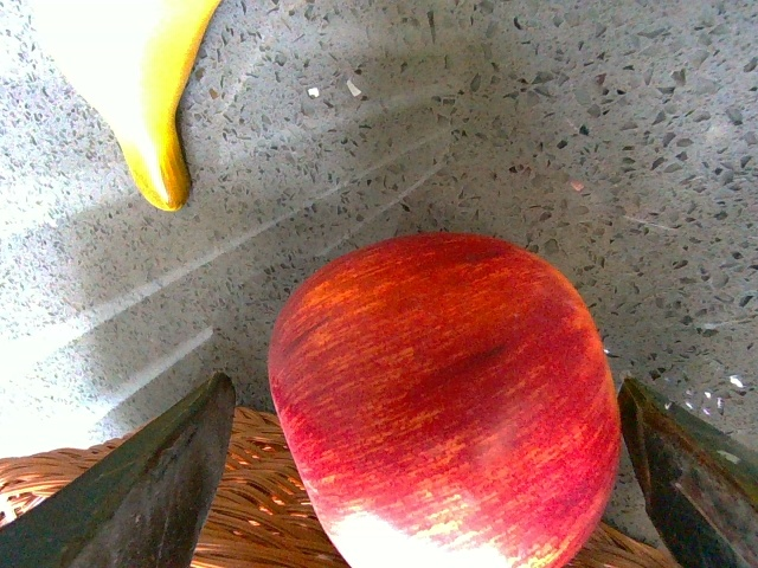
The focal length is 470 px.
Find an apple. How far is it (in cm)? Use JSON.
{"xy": [443, 391], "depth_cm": 7.3}
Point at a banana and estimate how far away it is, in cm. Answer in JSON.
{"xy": [124, 52], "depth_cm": 11.6}
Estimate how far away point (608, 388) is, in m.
0.084
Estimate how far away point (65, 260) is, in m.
0.217
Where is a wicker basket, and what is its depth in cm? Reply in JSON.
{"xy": [262, 523], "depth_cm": 11.8}
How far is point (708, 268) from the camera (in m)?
0.106
